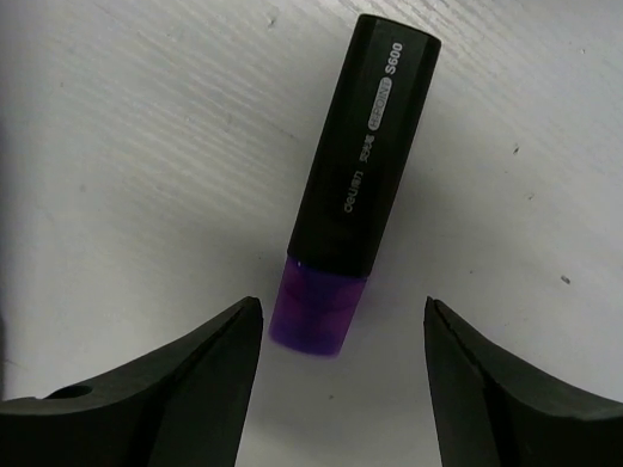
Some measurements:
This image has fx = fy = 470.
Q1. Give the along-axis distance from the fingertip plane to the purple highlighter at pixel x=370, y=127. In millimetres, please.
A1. 29 mm

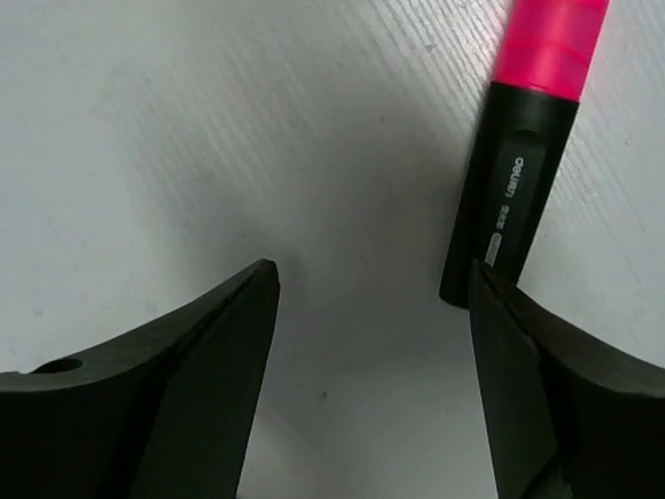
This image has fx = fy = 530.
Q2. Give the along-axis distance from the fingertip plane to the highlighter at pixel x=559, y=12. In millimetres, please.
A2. 55 mm

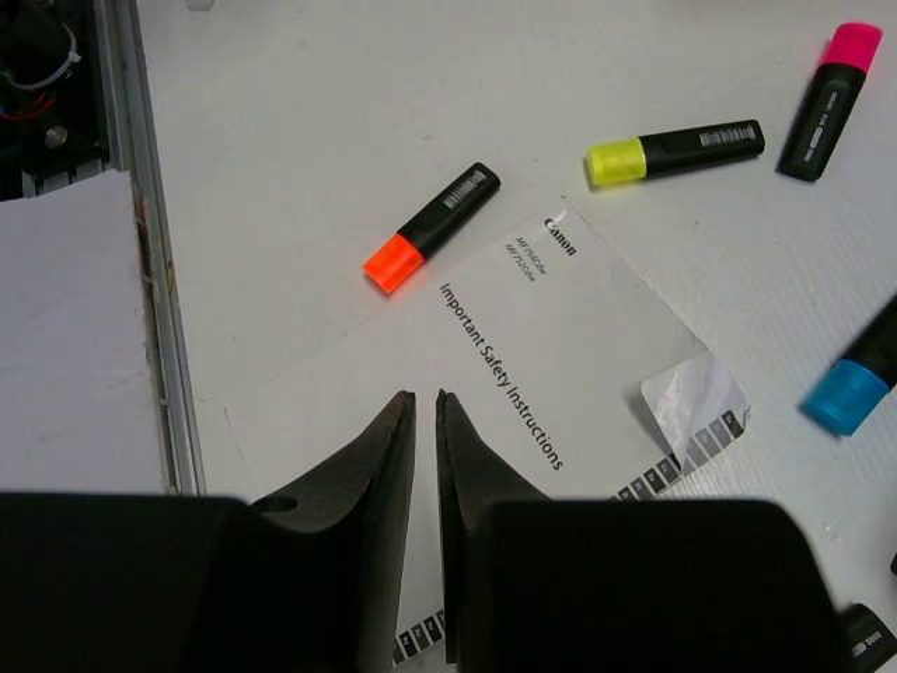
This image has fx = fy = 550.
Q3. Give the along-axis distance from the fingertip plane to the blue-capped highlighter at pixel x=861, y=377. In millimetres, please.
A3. 85 mm

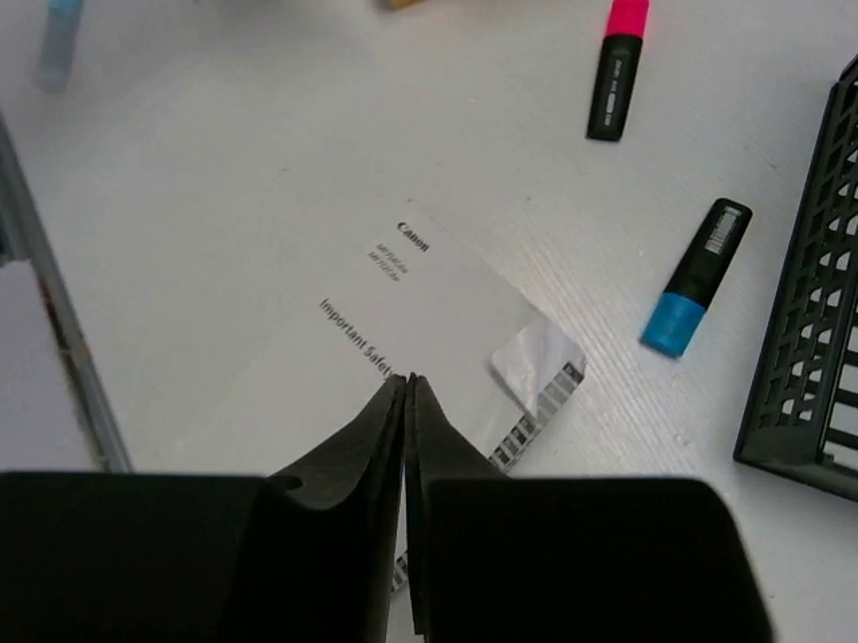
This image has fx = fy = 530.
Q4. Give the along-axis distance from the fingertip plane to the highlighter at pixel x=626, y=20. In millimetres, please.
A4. 314 mm

